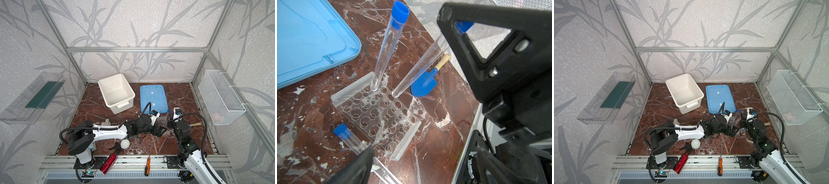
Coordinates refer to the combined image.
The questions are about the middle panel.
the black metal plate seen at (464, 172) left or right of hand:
right
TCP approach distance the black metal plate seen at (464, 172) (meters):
0.084
